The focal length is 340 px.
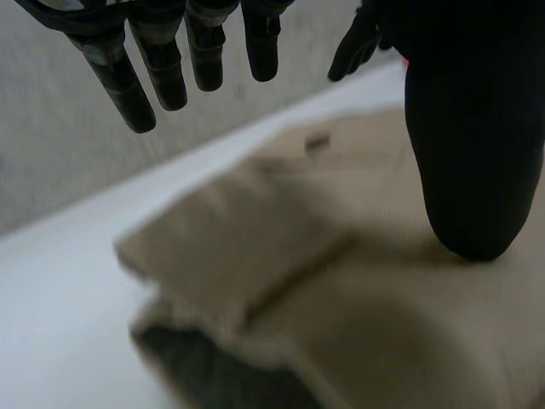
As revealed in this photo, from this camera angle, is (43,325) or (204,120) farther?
(204,120)

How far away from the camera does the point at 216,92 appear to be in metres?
0.645

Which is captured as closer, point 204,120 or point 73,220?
point 73,220

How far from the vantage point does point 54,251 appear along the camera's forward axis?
46.1 centimetres

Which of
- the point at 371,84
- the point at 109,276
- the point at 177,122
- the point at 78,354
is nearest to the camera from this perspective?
the point at 78,354

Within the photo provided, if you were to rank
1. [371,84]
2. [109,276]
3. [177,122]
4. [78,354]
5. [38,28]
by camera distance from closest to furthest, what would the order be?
[78,354], [109,276], [38,28], [177,122], [371,84]

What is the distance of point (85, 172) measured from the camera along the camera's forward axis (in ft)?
1.841

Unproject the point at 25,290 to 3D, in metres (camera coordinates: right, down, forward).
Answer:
(-0.304, 0.103, 0.407)

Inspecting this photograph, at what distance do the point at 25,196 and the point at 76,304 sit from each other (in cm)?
26.1

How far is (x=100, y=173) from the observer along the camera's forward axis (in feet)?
1.883

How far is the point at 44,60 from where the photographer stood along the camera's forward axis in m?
0.498

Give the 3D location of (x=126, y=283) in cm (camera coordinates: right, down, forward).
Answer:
(-17.1, 8.9, 38.8)

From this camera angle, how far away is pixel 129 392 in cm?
28.1

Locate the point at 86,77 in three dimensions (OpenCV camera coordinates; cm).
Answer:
(-29.9, -20.9, 53.1)

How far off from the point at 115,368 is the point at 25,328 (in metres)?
0.137

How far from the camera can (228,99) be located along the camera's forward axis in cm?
66.3

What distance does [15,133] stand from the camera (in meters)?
0.500

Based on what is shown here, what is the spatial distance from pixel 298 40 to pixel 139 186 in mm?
453

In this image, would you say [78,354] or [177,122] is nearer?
[78,354]

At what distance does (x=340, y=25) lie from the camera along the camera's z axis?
761 mm

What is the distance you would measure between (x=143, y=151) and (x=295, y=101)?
0.345 meters

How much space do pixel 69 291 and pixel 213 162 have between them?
295 millimetres

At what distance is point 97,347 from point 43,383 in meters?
0.050
